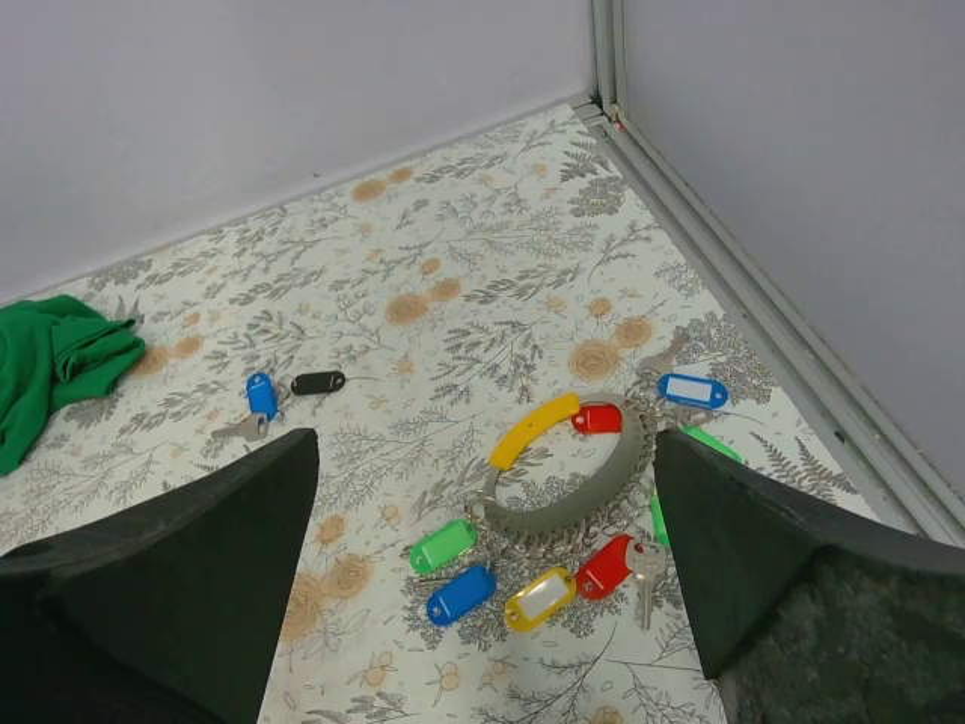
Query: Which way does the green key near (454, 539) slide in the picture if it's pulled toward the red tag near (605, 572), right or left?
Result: right
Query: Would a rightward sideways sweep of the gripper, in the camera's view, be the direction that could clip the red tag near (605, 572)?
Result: yes
